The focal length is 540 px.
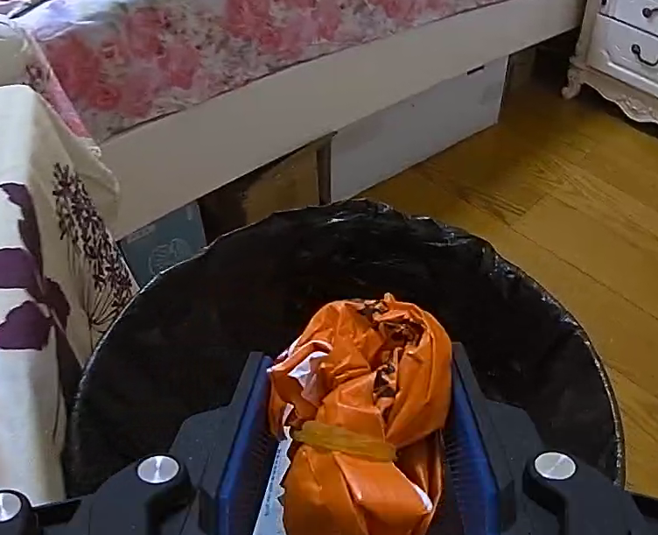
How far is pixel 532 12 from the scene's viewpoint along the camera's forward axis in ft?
4.108

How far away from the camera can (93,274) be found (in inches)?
15.11

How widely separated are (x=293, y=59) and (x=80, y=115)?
0.362 meters

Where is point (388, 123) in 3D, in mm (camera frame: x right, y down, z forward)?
(133, -319, 1164)

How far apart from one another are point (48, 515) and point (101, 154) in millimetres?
699

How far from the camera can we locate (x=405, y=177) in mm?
1304

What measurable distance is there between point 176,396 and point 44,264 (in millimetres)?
107

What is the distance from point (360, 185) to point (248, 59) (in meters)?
0.518

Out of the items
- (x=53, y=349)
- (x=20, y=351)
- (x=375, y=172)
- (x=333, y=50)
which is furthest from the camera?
(x=375, y=172)

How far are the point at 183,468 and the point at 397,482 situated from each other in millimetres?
35

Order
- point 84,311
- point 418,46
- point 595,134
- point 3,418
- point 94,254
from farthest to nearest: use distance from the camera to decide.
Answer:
point 595,134 > point 418,46 > point 94,254 > point 84,311 > point 3,418

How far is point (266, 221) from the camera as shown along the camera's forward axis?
1.050ft

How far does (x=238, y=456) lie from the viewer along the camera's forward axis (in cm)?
8.6

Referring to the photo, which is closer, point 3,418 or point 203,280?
point 3,418

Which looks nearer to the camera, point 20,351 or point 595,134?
point 20,351

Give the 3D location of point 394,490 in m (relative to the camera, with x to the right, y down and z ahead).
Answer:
(0.011, 0.037, 0.084)

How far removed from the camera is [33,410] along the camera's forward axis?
0.175 m

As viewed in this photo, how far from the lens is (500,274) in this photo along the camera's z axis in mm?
299

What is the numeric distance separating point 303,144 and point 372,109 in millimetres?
180

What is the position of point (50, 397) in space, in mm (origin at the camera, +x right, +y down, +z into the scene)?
(-115, 55, 197)

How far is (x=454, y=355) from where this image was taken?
0.108 meters

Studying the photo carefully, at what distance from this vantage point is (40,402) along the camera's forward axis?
0.600 ft
